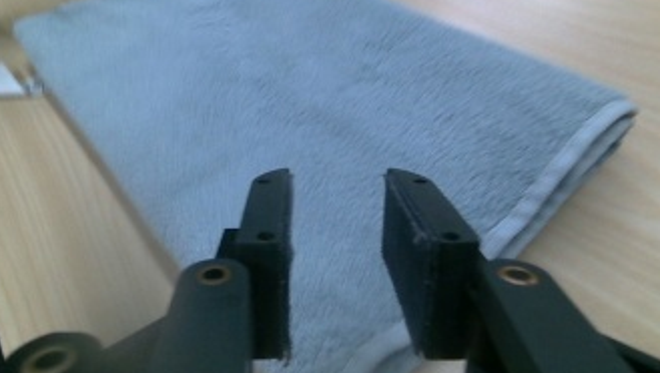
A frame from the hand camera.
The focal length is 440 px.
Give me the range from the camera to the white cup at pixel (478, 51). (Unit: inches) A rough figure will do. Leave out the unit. not in view
Locate the towel with one point. (307, 79)
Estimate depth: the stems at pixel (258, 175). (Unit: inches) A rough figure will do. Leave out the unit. stems not visible
Please give distance of the point at (570, 95) from the point at (325, 181). (Unit: inches) A rough figure will do. Leave out the unit. 5
